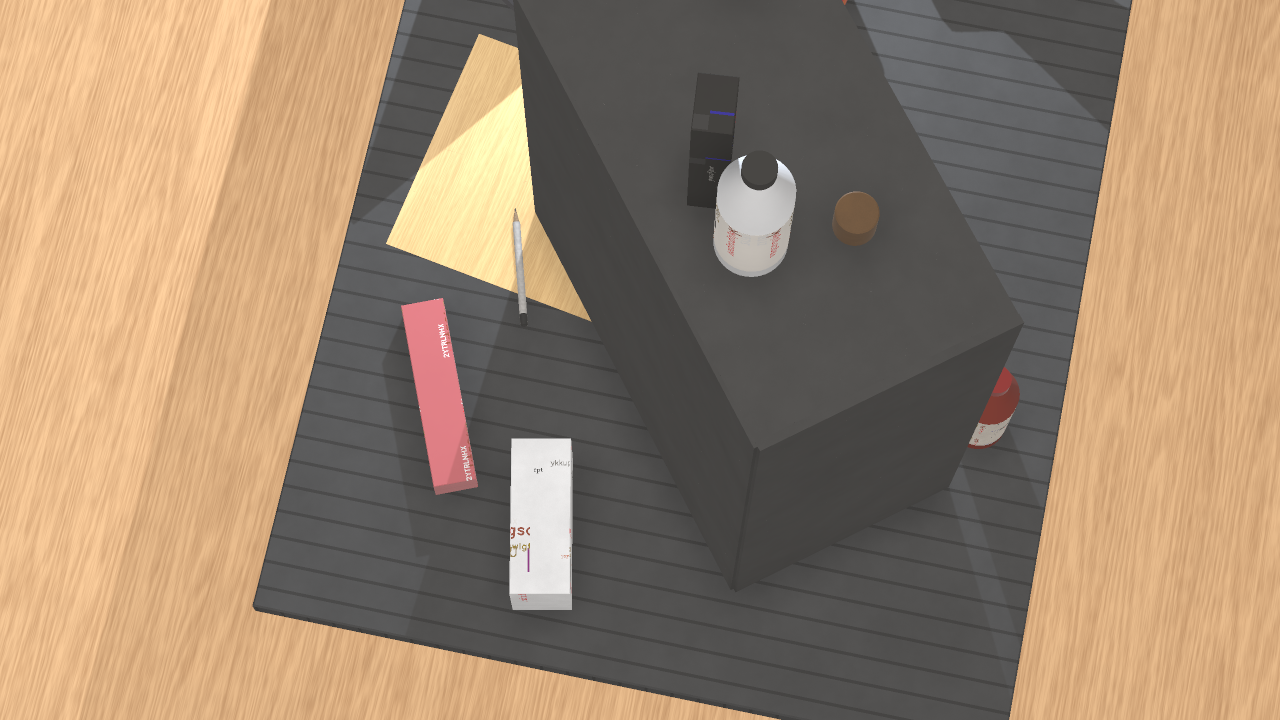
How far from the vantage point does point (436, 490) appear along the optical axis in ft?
9.728

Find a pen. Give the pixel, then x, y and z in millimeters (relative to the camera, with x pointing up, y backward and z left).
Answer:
(520,271), at (97, -3047, 132)

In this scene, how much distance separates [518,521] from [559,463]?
7.5 centimetres

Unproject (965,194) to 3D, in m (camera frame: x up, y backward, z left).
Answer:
(0.184, -3.082, -0.362)

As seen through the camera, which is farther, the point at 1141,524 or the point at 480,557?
the point at 1141,524

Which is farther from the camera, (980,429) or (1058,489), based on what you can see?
(1058,489)

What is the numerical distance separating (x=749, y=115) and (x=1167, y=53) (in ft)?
5.407

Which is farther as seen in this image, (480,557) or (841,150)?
(480,557)

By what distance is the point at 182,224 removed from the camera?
388.3cm

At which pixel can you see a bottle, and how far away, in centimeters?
[754, 214], 228.6 centimeters

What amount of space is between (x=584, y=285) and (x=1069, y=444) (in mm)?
1078

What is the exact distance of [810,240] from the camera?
2.431m

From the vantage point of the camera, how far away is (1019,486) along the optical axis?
2.988 meters

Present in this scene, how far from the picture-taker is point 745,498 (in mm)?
2555

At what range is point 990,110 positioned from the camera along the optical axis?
311.1 cm

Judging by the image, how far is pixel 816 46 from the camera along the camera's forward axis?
248.2 centimetres

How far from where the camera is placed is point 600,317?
2.952 meters

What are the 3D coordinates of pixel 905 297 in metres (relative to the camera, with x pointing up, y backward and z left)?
(0.055, -2.416, -0.232)

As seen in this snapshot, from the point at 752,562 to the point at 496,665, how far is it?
3.090 ft
